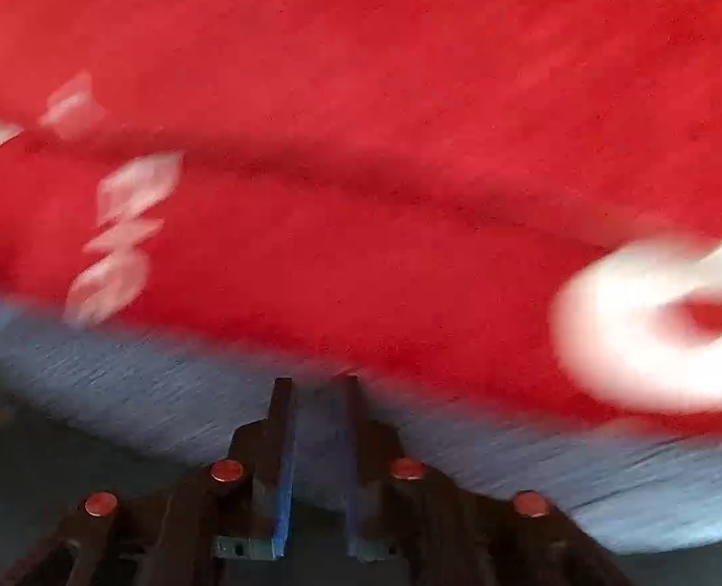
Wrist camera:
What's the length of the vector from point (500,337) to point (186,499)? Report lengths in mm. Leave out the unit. 110
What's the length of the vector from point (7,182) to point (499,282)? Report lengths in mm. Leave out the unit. 326
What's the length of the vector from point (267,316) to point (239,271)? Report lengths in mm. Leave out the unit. 22
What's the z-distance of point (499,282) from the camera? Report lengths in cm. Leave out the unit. 14.0
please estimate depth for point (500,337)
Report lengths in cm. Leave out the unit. 13.7
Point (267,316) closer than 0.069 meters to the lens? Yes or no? No
